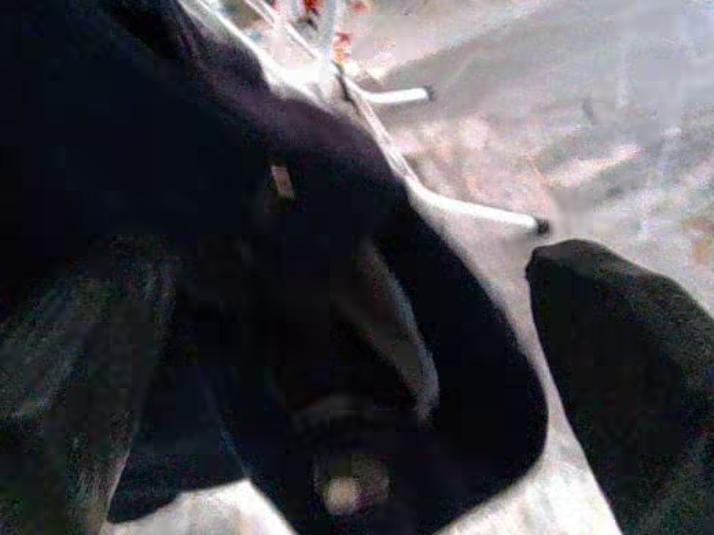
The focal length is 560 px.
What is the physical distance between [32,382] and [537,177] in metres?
1.130

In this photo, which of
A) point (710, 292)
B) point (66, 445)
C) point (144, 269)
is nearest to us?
point (66, 445)

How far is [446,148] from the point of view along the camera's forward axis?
1236 mm

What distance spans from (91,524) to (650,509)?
7.0cm

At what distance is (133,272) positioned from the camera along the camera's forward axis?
0.080 metres

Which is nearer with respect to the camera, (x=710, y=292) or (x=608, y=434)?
(x=608, y=434)

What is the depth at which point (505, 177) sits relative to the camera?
3.698ft

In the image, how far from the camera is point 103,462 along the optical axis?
0.072m

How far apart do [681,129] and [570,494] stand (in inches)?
29.26

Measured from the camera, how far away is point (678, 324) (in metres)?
0.071

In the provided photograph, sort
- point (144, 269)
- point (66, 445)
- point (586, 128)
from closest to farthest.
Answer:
point (66, 445)
point (144, 269)
point (586, 128)

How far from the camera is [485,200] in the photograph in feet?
3.617

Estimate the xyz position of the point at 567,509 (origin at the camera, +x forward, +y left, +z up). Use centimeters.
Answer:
(73.1, -26.7, -30.7)

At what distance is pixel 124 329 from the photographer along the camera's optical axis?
0.075 metres

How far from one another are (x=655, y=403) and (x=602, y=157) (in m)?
1.141

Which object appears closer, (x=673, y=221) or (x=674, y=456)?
(x=674, y=456)

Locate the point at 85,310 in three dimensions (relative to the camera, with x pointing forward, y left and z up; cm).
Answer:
(6.8, 3.4, -0.5)

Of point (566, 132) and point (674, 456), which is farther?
point (566, 132)

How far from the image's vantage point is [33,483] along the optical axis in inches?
2.35

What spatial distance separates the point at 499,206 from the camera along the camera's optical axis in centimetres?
108.2

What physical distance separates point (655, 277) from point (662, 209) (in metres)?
1.027

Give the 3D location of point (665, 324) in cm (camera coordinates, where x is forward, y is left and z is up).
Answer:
(7.1, -3.8, -0.7)
